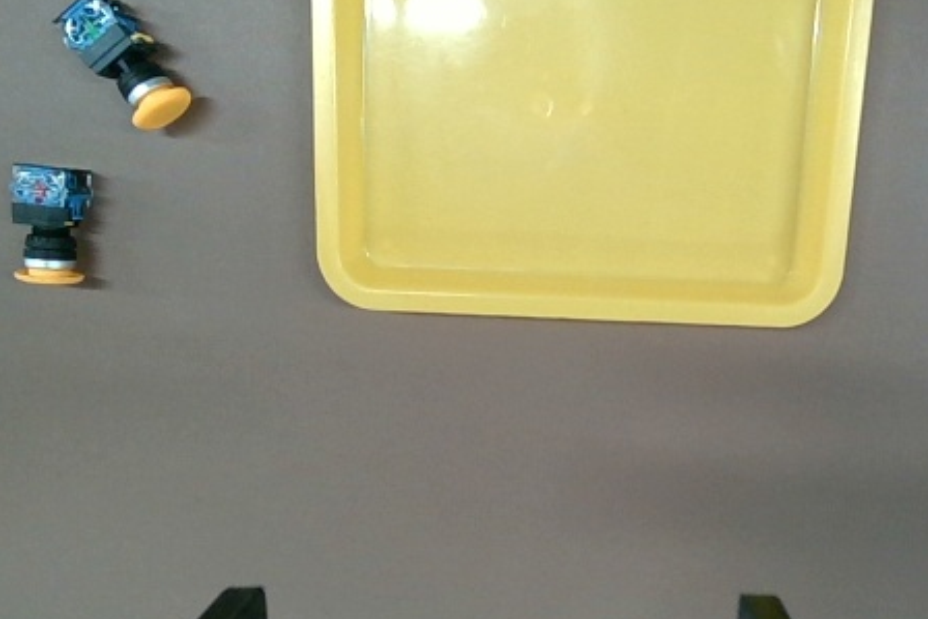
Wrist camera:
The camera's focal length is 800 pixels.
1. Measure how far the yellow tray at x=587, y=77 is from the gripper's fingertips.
It measures 40.9 centimeters.
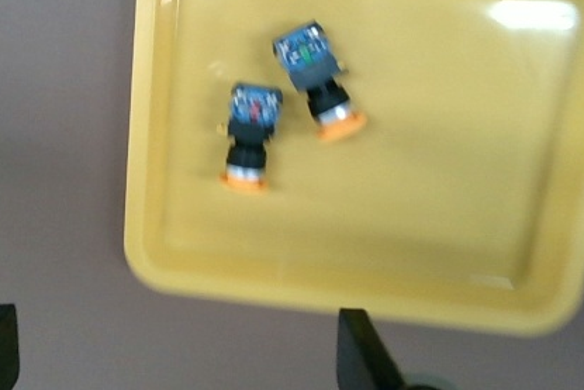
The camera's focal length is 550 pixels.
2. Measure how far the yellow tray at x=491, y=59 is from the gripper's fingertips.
It measures 32.2 centimeters.
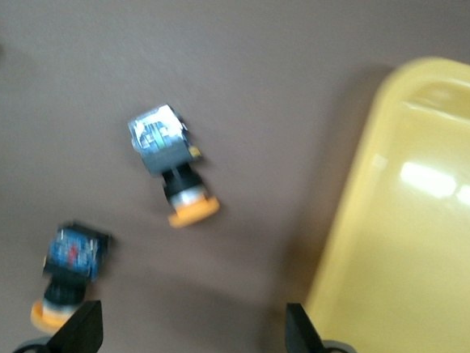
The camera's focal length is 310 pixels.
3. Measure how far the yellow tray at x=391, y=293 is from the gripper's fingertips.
It measures 17.8 centimeters.
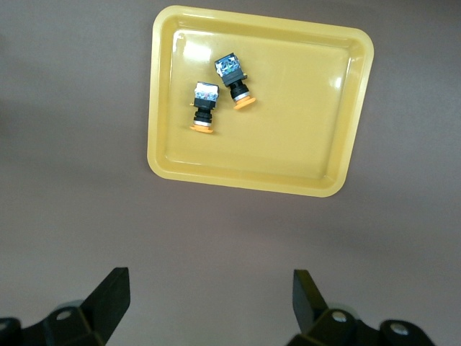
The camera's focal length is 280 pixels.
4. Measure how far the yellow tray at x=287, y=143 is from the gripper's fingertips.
It measures 35.3 centimeters.
